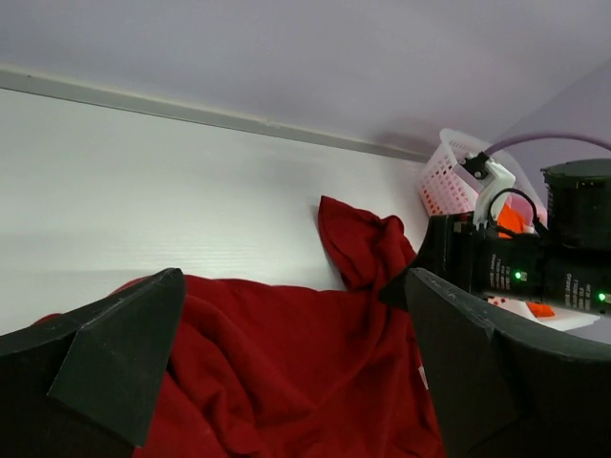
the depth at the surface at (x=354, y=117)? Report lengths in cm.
about 62 cm
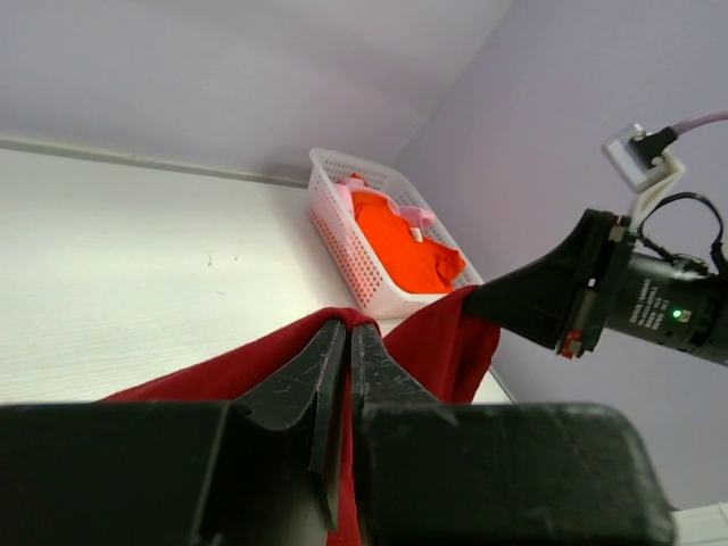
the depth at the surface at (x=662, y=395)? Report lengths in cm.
about 70 cm
